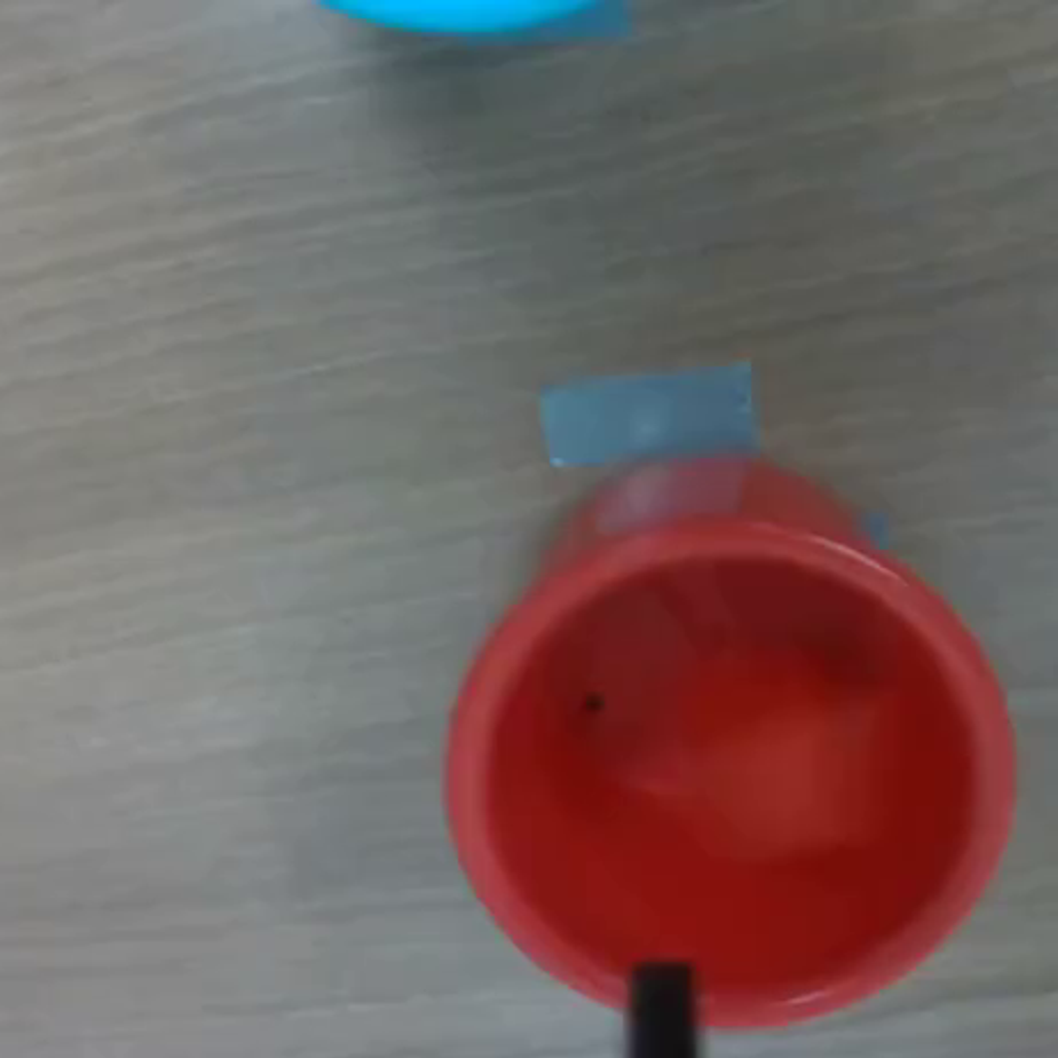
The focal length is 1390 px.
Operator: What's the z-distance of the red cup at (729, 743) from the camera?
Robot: 0.291 metres.
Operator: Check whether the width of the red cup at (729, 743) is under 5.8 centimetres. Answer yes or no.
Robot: No.
